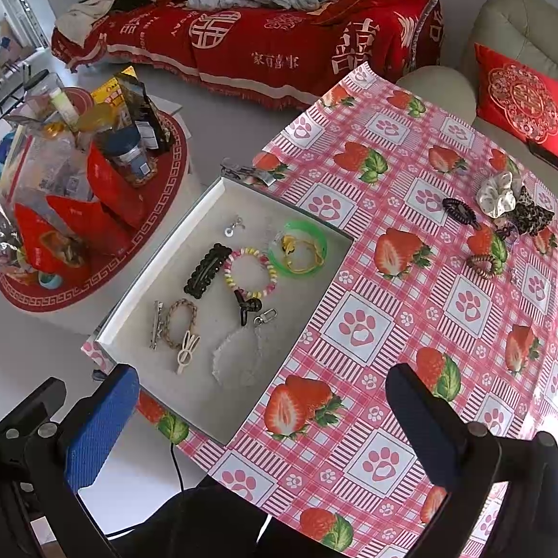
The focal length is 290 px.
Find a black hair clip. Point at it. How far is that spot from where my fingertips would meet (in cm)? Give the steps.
Where the fingertips would meet: at (264, 364), depth ≈ 12.9 cm
Black hair clip: at (198, 281), depth ≈ 36.7 cm
Forward = object depth - fingertip depth = 36.7 - 12.9 = 23.8 cm
Right of the fingertips ≈ -8.1 cm
Down from the fingertips ≈ -3.8 cm
Total distance = √(forward² + right² + down²) = √(23.8² + (-8.1)² + (-3.8)²) = 25.4 cm
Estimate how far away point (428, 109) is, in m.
0.480
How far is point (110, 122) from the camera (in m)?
0.618
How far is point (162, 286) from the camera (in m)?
0.377
